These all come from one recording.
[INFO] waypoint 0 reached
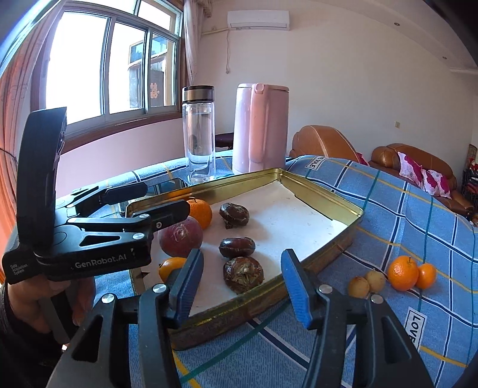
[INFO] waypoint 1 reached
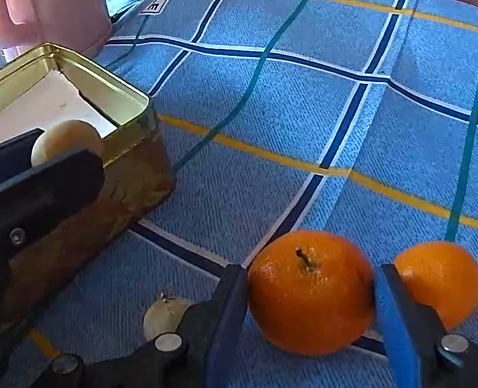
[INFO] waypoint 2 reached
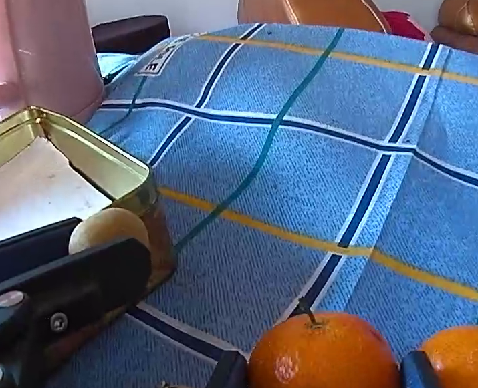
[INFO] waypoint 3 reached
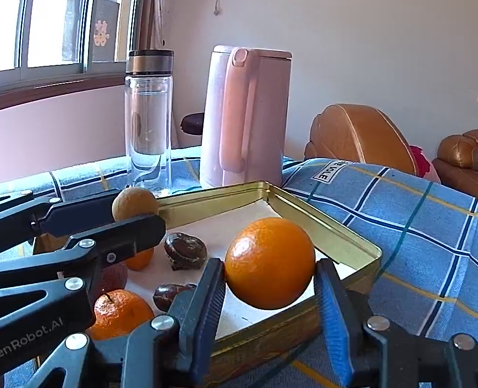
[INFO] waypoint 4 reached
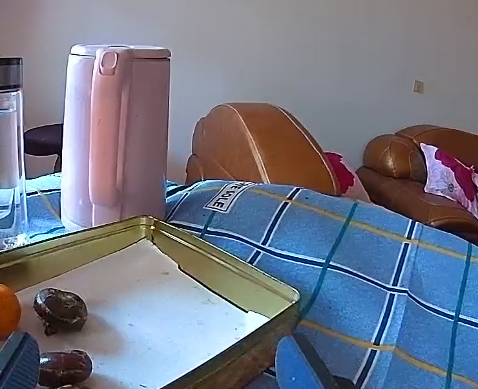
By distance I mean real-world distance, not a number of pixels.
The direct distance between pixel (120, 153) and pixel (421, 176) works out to 2364 millimeters.
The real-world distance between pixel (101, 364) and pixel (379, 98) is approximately 2797 millimeters.
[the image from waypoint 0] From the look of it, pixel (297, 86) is 1917 millimeters from the camera.
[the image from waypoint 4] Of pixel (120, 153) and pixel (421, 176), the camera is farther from pixel (421, 176).
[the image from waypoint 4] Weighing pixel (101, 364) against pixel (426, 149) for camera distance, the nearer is pixel (101, 364).
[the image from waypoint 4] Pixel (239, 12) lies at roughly 2344 millimeters from the camera.
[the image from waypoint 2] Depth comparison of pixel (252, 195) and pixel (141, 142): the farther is pixel (141, 142).
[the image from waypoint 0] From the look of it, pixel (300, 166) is 443 millimeters from the camera.
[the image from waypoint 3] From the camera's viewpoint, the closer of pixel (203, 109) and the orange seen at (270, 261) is the orange seen at (270, 261).
